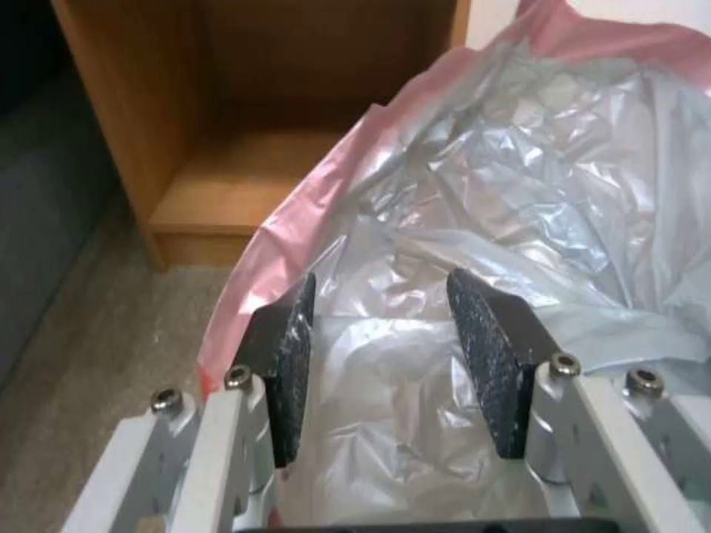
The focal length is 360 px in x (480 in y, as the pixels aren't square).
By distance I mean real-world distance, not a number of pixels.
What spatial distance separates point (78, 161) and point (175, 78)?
0.548ft

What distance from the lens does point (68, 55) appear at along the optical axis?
47.3 cm

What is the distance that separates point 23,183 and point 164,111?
17.6 centimetres

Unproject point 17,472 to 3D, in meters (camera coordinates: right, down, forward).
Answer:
(-0.339, 0.153, 0.362)

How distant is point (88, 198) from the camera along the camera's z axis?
0.543m

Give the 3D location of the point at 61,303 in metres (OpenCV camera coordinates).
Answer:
(-0.390, 0.033, 0.479)

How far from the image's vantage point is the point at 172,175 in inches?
21.18

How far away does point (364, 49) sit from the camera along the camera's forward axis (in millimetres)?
664

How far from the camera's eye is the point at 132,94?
17.42 inches

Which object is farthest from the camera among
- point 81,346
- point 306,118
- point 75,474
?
point 306,118

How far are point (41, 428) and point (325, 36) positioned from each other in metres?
0.595

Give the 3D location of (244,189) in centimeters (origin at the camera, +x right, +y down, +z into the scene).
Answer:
(-16.4, -9.1, 54.1)

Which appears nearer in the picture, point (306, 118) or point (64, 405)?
point (64, 405)

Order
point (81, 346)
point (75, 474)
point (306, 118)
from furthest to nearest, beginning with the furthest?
point (306, 118) → point (81, 346) → point (75, 474)

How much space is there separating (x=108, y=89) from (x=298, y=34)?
0.347 meters

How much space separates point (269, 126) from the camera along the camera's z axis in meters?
0.644

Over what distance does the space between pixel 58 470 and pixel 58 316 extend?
0.172 metres

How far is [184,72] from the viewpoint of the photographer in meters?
0.558

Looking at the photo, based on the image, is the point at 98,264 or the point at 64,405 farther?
the point at 98,264

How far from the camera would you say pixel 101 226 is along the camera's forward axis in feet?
1.837

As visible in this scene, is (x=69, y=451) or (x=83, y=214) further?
(x=83, y=214)

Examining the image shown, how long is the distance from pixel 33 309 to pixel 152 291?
0.444 feet

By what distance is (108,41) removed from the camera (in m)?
0.399
